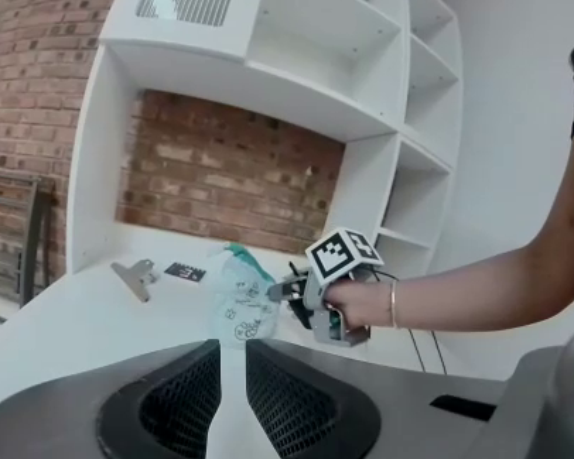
> Which one is deeper in the image, the spot at column 383, row 79 or the spot at column 204, row 54?
The spot at column 383, row 79 is the farther one.
> Which one is deeper in the image, the spot at column 280, row 406 or the spot at column 74, row 170?
The spot at column 74, row 170 is the farther one.
> Which one is deeper in the image, the spot at column 44, row 115 or the spot at column 258, row 350?
The spot at column 44, row 115 is the farther one.
> Let me know the depth of the spot at column 99, row 291.
Its depth is about 31 centimetres.
